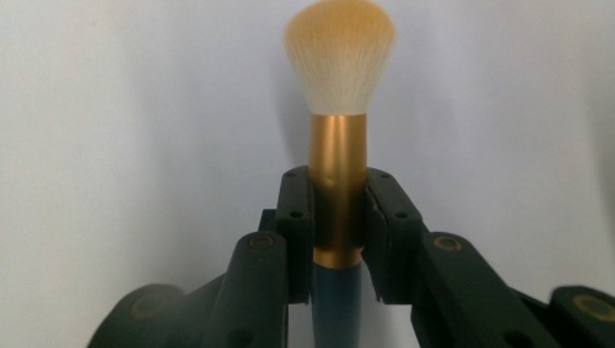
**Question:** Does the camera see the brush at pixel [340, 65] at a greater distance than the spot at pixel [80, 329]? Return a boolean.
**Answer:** false

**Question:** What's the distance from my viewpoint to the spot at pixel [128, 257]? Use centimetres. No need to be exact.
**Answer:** ~13 centimetres

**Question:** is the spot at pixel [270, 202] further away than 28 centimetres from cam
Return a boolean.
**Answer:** false

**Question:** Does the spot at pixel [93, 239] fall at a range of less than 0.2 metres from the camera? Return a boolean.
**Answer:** true

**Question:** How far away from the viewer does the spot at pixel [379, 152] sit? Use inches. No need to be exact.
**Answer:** ~5 inches

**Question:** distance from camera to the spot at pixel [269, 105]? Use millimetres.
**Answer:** ~127 millimetres

